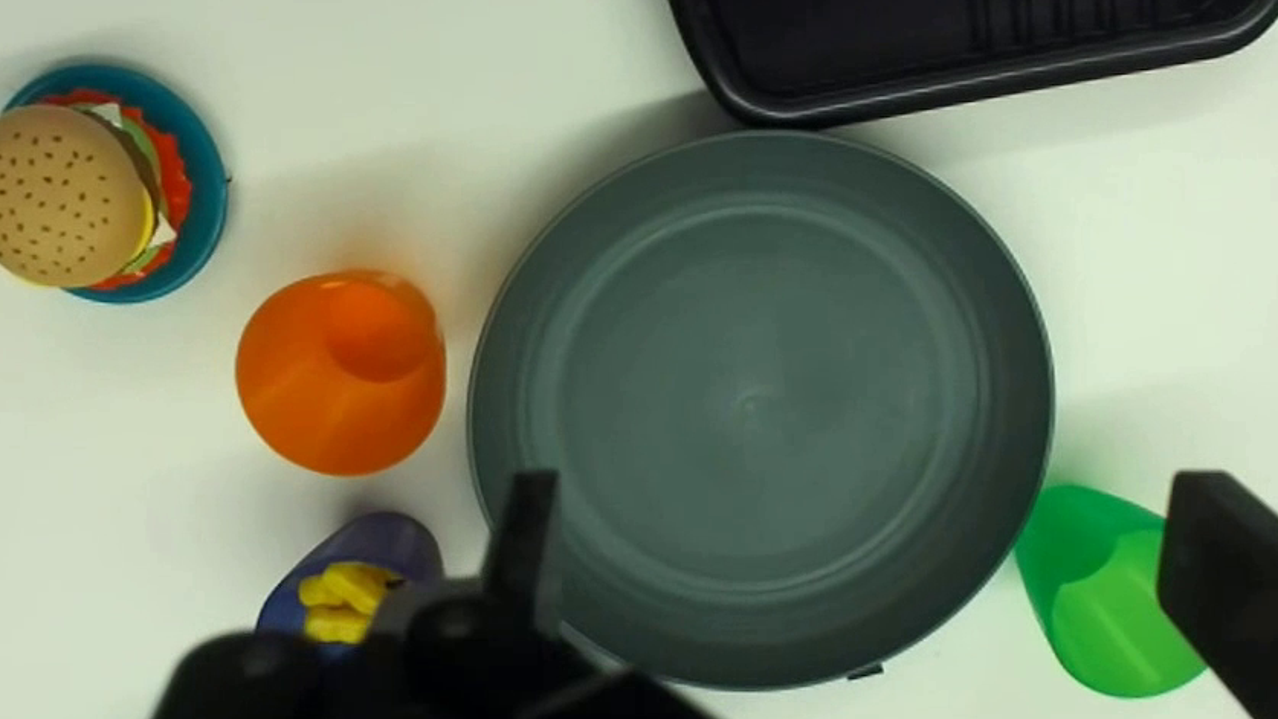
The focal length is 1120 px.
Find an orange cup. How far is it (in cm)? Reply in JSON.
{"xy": [339, 357], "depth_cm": 49.1}
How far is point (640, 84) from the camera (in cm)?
46.9
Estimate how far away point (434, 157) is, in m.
0.47
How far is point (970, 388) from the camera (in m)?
0.50
